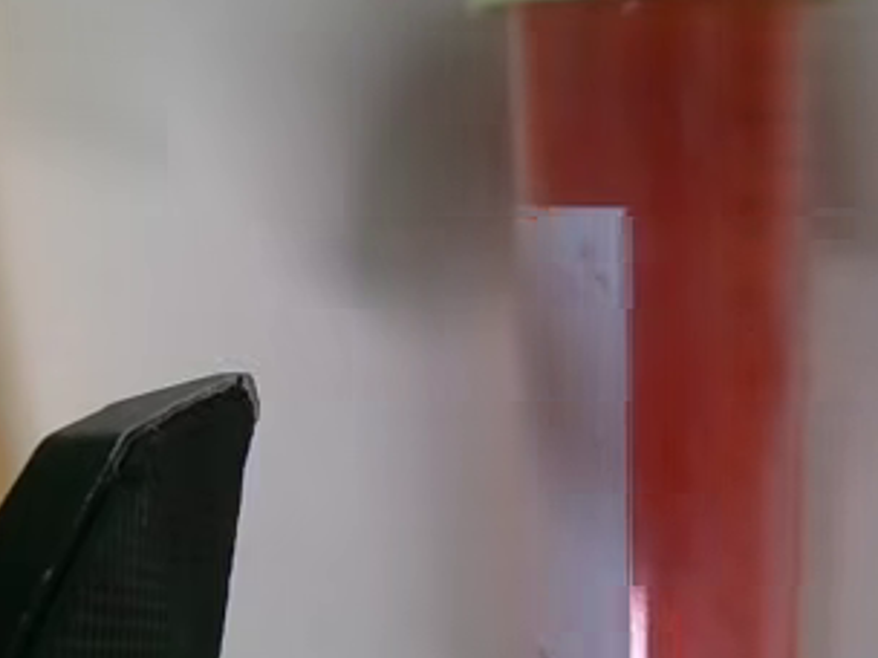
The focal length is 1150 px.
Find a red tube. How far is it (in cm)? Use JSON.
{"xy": [662, 96], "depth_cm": 9.7}
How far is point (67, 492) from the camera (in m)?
0.072
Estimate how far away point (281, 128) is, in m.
0.123
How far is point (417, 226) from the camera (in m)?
0.123
